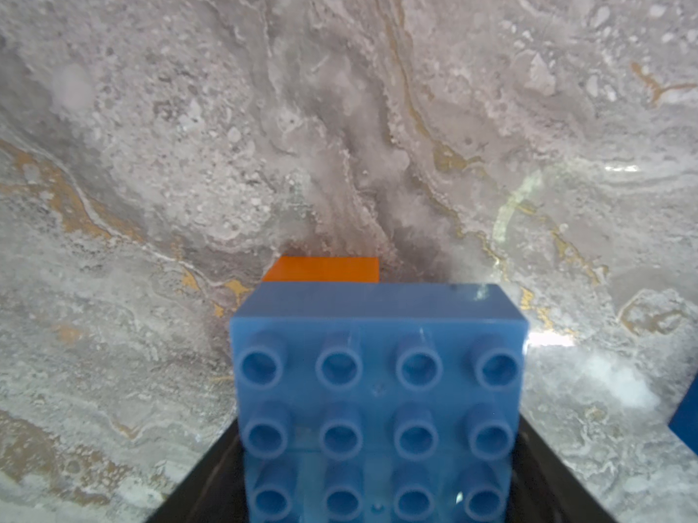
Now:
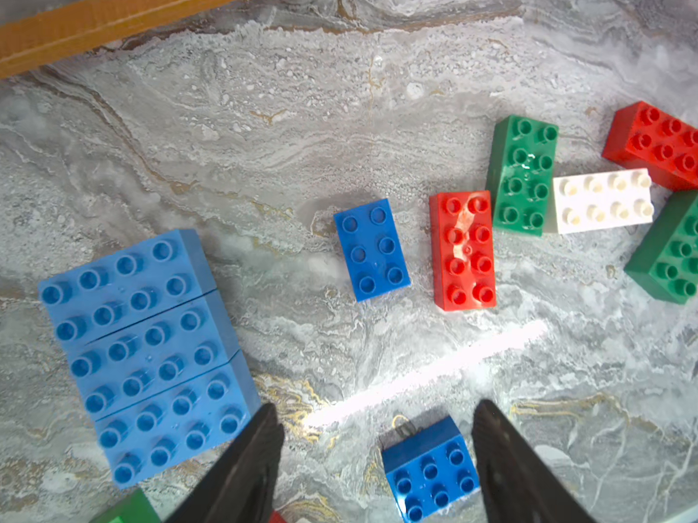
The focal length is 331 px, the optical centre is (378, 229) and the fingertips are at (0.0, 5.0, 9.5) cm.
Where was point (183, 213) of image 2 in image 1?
[434, 206]
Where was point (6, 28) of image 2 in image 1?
out of view
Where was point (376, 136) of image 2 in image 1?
out of view
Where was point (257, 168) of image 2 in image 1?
[589, 178]
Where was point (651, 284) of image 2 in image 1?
out of view
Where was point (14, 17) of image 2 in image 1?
out of view
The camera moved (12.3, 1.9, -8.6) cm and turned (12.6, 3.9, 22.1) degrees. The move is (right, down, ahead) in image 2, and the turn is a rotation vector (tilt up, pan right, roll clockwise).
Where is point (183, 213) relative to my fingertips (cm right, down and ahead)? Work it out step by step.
In image 1: (434, 206)
Lens distortion: small
With the camera's turn undone = (434, 206) rotated by (-12.6, -3.9, -22.1) degrees = (413, 262)
Parallax in x = 413 - 183 = 230 px
Pixels from centre = 413 - 378 = 35 px
Depth = (focal length · move right - pixels from centre · move ahead) / parallax = (331 · 12.3 - 35 · (-8.6)) / 230 = (4071.3 - (-301)) / 230 = 4372.3 / 230 = 19.0 cm
Right of the camera = (x - centre x) · depth / focal length = (183 - 378) · 19.0 / 331 = -11.2 cm
Down from the camera = (y - centre y) · depth / focal length = (213 - 229) · 19.0 / 331 = -0.9 cm
From the fingertips = (right, down, depth) - fingertips = (-11.2, -0.9, 19.0) - (0.0, 5.0, 9.5) = (-11.2, -5.9, 9.5) cm
Between the fingers? no
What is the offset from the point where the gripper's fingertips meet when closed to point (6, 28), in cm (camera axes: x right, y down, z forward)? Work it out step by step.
In image 1: out of view, so can't triangulate
Depth ≈ 15.9 cm
Right of the camera ≈ -18.0 cm
Down from the camera ≈ -9.1 cm
From the fingertips = (right, down, depth) - fingertips = (-18.0, -9.1, 15.9) - (0.0, 5.0, 9.5) = (-18.0, -14.1, 6.4) cm
Between the fingers? no
